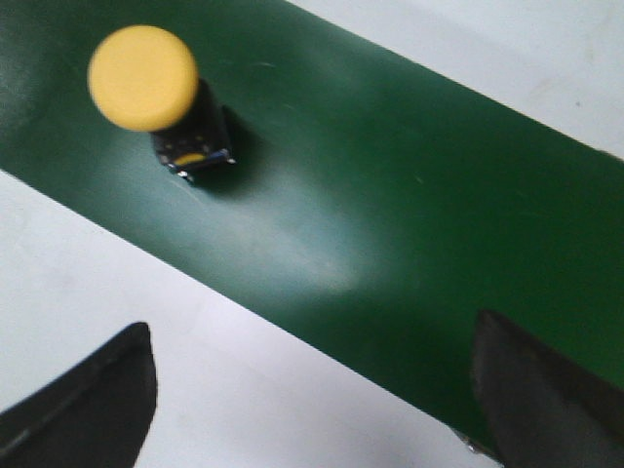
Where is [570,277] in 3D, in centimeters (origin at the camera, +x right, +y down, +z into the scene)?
(12.2, 2.5, 22.6)

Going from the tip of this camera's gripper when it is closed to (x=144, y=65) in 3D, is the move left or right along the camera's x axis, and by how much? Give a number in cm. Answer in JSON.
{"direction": "left", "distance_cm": 6.0}

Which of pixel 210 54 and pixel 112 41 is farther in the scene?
pixel 210 54

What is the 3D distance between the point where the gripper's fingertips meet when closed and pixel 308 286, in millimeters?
113

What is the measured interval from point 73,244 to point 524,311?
0.868 feet

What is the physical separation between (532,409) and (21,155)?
25.1 centimetres

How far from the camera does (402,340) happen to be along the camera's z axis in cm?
22.4

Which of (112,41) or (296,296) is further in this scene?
(296,296)

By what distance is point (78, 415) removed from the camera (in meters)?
0.08

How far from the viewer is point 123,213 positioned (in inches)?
9.36

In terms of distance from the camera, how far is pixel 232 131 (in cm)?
24.2

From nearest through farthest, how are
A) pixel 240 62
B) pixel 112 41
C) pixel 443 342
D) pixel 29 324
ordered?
pixel 112 41 < pixel 443 342 < pixel 240 62 < pixel 29 324

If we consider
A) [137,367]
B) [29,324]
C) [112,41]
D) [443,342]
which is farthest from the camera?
[29,324]

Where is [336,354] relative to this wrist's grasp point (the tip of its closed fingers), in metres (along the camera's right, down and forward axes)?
(0.010, 0.030, 0.109)

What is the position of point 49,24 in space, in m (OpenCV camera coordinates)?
(-0.137, -0.104, 0.255)

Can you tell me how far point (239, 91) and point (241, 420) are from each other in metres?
0.19

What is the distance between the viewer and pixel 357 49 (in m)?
0.25

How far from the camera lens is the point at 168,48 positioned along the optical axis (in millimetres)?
169

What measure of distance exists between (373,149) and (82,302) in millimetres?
204

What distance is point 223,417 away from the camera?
0.29 meters

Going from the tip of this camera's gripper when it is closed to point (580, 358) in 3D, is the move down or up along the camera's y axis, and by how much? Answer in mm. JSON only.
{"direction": "down", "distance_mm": 30}

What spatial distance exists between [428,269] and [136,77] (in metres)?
0.15

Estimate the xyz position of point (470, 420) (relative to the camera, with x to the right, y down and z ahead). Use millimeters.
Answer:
(73, 89, 218)

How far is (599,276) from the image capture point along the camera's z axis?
0.23m

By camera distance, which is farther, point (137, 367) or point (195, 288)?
point (195, 288)

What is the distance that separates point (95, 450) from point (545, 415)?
0.08 metres

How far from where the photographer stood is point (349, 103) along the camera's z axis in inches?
9.52
